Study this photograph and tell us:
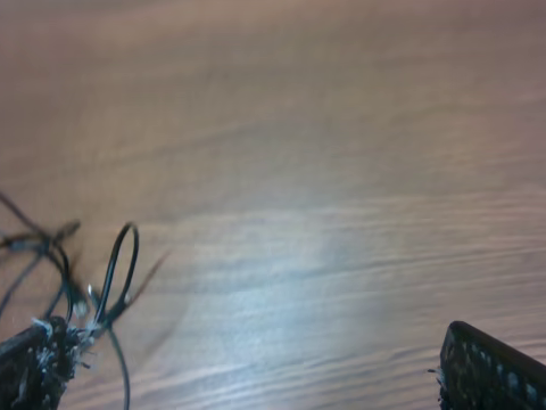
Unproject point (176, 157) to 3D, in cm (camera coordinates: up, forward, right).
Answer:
(6.0, 46.4, -12.2)

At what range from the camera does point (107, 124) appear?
0.48 m

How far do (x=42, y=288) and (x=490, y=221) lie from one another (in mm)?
513

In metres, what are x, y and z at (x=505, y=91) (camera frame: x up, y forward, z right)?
(0.148, 0.484, 0.303)

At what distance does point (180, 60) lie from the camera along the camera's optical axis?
520 millimetres

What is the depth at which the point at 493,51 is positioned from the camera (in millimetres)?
508

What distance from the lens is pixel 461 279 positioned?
399mm

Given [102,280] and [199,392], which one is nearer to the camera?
[199,392]

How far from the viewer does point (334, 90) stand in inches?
19.40

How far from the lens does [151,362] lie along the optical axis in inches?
14.87

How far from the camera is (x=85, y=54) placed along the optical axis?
53.1cm

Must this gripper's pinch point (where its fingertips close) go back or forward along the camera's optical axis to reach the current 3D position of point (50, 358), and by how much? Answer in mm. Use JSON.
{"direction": "back", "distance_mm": 17}

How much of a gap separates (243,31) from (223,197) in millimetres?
263

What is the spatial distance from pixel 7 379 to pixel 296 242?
0.36m

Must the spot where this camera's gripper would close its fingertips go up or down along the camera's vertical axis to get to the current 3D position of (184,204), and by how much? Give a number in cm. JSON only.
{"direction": "up", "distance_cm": 3.5}

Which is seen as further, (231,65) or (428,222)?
(231,65)

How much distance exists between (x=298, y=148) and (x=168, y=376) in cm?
29.5

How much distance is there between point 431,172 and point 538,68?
22.3 centimetres

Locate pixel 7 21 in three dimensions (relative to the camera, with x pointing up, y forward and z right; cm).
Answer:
(28.8, 56.2, -41.7)

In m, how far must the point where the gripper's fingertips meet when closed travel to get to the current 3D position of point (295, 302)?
0.31

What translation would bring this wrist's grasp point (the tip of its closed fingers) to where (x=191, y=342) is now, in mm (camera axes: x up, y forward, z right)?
(-109, 289, -83)

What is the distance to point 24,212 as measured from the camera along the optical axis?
443 mm

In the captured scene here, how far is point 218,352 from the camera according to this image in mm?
380

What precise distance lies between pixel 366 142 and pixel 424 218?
114 mm

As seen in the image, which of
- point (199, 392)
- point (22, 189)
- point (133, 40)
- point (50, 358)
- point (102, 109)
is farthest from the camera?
point (133, 40)

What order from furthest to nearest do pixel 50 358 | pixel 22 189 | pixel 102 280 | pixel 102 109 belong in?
pixel 102 109, pixel 22 189, pixel 102 280, pixel 50 358
